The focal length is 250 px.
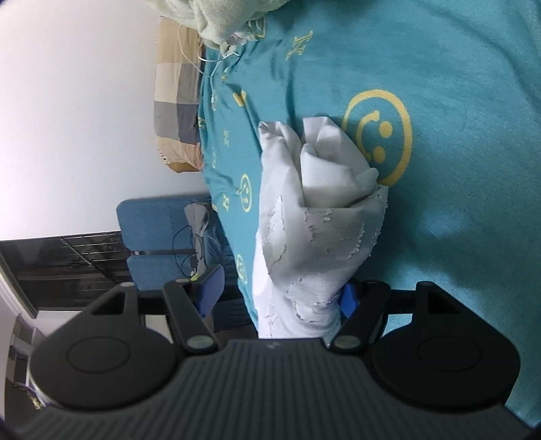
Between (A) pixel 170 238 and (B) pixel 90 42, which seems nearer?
(B) pixel 90 42

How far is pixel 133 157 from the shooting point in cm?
120.4

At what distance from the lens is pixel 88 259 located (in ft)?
4.856

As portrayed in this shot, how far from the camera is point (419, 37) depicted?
125 millimetres

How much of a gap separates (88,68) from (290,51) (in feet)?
3.911

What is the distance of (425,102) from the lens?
0.424 feet

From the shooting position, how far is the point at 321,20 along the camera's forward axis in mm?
235

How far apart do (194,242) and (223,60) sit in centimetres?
99.7

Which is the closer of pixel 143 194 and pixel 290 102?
pixel 290 102

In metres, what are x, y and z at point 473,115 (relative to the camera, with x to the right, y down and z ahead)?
(0.109, -0.052, 0.099)

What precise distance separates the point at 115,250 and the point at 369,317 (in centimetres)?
192.5

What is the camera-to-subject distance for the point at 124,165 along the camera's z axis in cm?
120.7

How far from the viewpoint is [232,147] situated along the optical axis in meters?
0.569

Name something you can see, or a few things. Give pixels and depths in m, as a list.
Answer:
- sheet [456, 169]: 0.113 m
- blue chair [151, 237]: 1.446 m

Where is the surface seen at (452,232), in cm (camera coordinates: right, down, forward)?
(10.1, 1.3, 11.8)

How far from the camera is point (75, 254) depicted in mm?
1432

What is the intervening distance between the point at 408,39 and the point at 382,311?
0.595ft

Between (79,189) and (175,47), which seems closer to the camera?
(175,47)
